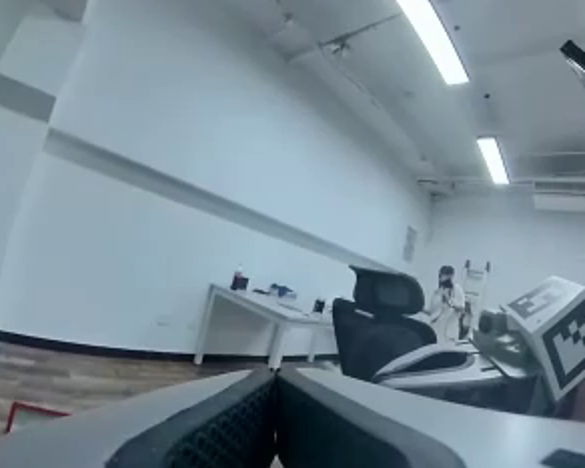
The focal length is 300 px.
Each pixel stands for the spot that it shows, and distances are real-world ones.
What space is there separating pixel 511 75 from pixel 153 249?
12.399 ft

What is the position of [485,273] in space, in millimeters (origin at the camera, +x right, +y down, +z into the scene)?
(3165, 654, 4552)

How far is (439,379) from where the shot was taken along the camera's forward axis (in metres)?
0.223

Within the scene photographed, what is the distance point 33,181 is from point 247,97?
1.850 m

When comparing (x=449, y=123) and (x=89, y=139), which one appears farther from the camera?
(x=449, y=123)

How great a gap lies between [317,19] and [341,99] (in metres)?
1.064

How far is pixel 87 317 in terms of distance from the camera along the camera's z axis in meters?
1.895

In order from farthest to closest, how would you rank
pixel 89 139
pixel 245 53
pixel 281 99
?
pixel 281 99 → pixel 245 53 → pixel 89 139

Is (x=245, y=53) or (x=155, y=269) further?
(x=245, y=53)

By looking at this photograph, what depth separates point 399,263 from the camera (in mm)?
4787

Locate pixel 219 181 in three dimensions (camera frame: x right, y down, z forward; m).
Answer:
(-0.605, -0.442, 2.443)

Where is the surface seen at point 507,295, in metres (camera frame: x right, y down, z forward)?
(3.386, 0.976, 4.239)

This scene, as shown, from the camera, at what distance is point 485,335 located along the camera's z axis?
25.5 centimetres

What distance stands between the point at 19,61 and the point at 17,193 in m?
0.786

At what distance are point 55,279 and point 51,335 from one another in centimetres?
41.2

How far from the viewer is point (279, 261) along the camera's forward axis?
3.142m

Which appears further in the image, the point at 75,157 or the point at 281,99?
the point at 281,99

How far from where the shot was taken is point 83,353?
187.2 centimetres

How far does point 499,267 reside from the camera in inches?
174.44

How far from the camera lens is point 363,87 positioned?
9.540ft

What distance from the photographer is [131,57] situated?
1809 mm

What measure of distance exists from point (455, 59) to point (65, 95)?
2778 millimetres

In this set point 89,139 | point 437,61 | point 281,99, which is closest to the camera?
point 89,139
